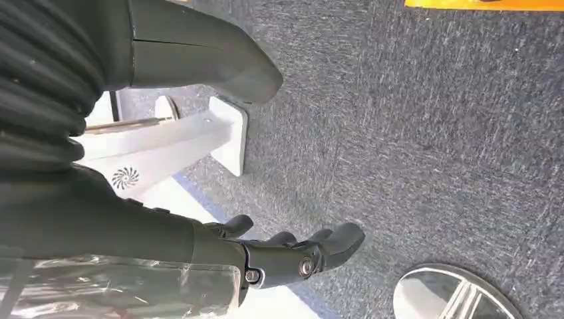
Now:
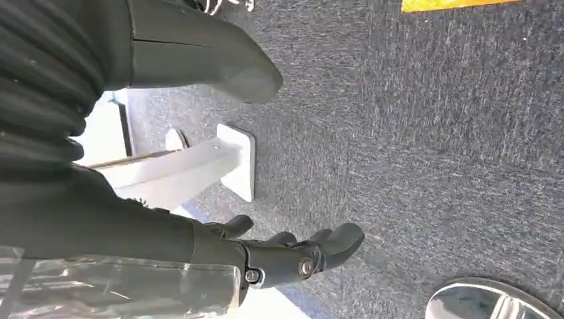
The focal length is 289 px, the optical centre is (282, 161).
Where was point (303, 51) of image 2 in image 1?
[303, 33]
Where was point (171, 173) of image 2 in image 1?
[162, 144]
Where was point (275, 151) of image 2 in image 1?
[266, 129]
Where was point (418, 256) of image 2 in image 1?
[394, 241]
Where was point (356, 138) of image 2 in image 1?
[348, 126]
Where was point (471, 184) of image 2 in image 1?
[450, 180]
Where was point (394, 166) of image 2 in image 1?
[381, 156]
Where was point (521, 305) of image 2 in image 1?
[477, 290]
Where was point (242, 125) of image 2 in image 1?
[235, 100]
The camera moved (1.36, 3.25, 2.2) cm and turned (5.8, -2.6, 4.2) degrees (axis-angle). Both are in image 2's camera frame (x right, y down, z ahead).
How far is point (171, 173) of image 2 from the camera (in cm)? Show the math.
In image 1: (162, 144)
Lens distortion: small
Without the rotation = (162, 144) rotated by (-5.8, 2.6, -4.2) degrees = (177, 182)
Shift in y = 182 - 173 = 9 px, too small to triangulate
Depth ≈ 104.4 cm
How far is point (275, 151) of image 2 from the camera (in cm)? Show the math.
In image 1: (266, 129)
Lens distortion: small
Without the rotation = (266, 129) rotated by (-5.8, 2.6, -4.2) degrees = (278, 159)
Shift in y = 159 - 151 = 8 px, too small to triangulate
Depth ≈ 111.6 cm
